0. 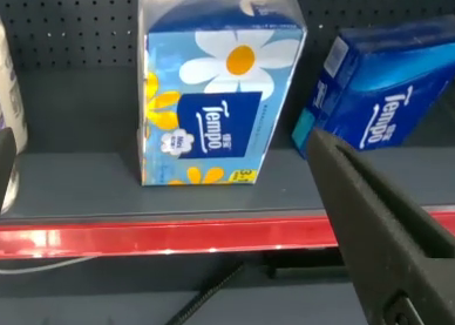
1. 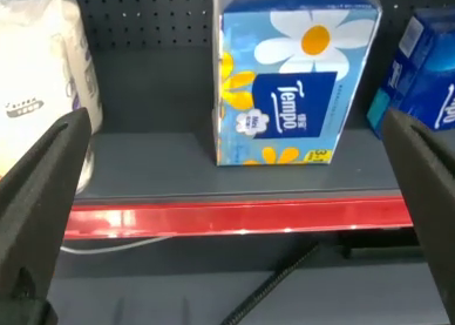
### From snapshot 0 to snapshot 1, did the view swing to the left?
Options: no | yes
yes

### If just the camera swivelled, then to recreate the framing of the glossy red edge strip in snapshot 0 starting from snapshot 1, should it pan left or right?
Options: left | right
right

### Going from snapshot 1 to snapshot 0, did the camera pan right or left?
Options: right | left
right

